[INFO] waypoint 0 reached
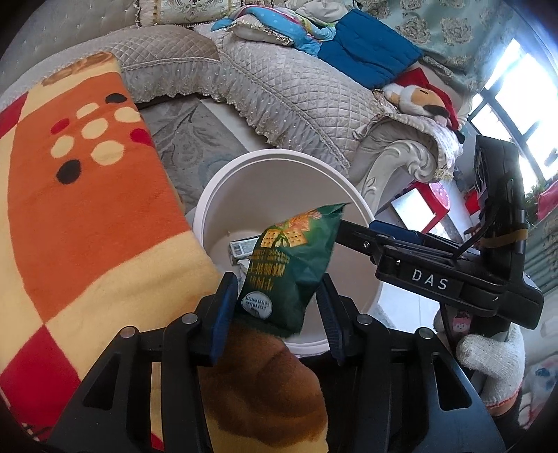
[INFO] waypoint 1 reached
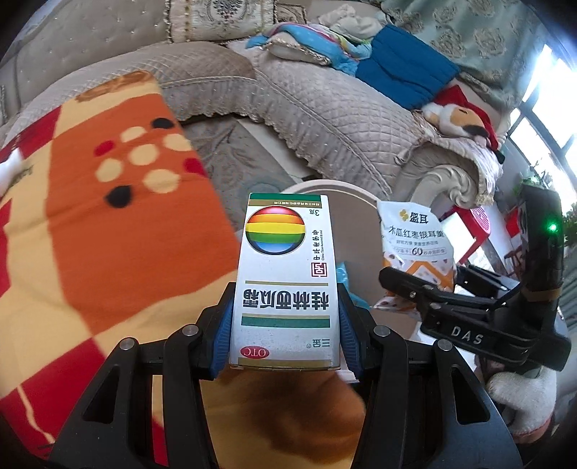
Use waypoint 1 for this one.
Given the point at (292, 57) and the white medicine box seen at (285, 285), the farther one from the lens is the point at (292, 57).
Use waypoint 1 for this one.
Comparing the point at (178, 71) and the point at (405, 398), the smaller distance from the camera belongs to the point at (405, 398).
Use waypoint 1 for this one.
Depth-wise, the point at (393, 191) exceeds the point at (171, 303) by 48.0 cm.
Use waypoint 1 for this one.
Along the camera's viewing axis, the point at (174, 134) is 21.0 cm out.
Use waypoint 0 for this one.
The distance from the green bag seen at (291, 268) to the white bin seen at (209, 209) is 15.6 cm.
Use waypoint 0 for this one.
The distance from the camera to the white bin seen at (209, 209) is 22.7 cm.
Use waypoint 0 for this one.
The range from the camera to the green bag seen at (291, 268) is 9.9 cm.
